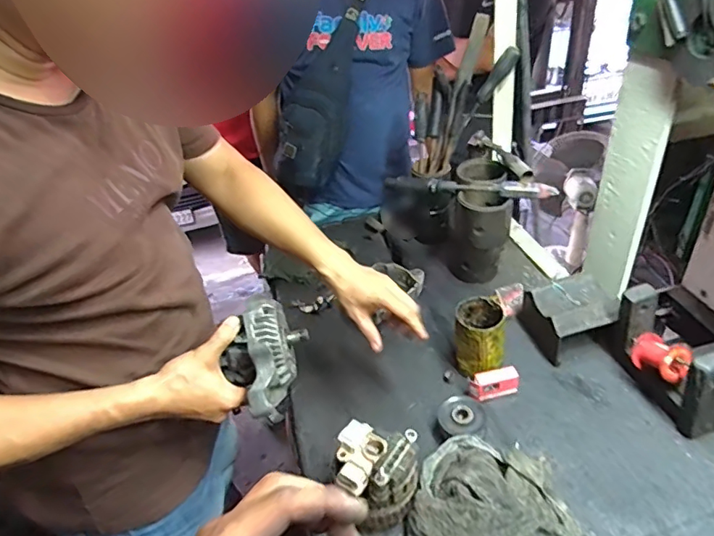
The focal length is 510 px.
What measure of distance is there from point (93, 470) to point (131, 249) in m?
0.29

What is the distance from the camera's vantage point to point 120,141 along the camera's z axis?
555mm

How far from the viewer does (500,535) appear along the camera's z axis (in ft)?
1.93

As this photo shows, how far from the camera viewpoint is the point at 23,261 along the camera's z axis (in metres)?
0.46

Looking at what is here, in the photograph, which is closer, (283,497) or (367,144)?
(283,497)

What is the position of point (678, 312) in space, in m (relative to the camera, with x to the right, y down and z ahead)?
(0.850, 0.117, 1.364)

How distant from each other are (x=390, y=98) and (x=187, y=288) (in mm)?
807

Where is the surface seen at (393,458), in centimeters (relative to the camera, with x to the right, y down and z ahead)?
(4.3, 22.7, 62.3)

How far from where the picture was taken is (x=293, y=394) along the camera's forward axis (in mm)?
884

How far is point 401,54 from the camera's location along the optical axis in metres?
1.24

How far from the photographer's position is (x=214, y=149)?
0.75 m

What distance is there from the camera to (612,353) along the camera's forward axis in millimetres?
858

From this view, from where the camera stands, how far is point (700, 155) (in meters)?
2.13

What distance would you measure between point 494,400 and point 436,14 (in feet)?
3.17

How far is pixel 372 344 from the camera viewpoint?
0.73m

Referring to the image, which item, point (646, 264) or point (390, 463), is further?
point (646, 264)

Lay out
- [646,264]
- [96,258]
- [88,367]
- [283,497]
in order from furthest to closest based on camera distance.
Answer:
[646,264] > [88,367] > [96,258] > [283,497]

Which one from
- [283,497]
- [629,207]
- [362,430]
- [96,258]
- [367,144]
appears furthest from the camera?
[367,144]

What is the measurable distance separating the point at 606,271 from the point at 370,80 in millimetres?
686

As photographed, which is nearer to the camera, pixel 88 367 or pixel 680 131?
pixel 88 367

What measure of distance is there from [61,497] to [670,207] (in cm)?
247.4

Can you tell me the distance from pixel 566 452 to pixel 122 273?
627 millimetres

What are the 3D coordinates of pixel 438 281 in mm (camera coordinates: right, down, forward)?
(167, 26, 1061)
